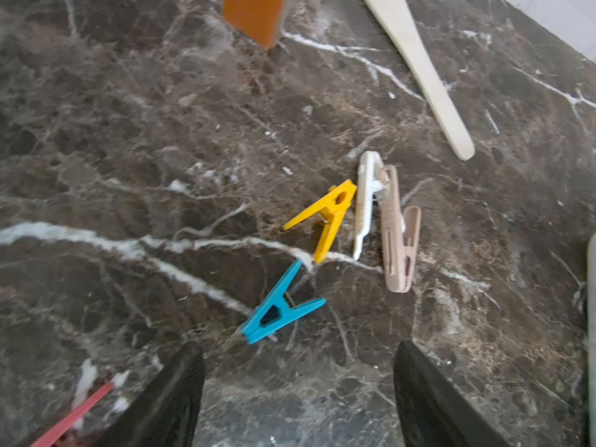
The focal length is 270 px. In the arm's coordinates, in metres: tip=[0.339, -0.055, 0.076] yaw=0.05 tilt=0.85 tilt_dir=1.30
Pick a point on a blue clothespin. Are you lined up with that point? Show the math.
Blue clothespin: at (281, 309)
Going straight down, the gripper lands at: (260, 336)
Offset right in the picture ~ 0.012 m
Offset up in the picture ~ 0.012 m
Picture right, in the arm's axes = (cos(yaw), sin(yaw)) = (cos(0.05), sin(0.05)) = (0.999, 0.050)
Picture up, in the arm's axes = (-sin(yaw), cos(yaw)) = (-0.050, 0.999)
Move = offset right * picture right + offset up * picture up = 0.012 * (0.999, 0.050) + 0.012 * (-0.050, 0.999) = (0.011, 0.013) m
Target = tip + move = (0.339, -0.055) + (0.011, 0.013) = (0.350, -0.042) m
Distance to move = sqrt(0.011**2 + 0.013**2) = 0.017 m
Lined up (within 0.02 m)? 0.017 < 0.02, so yes
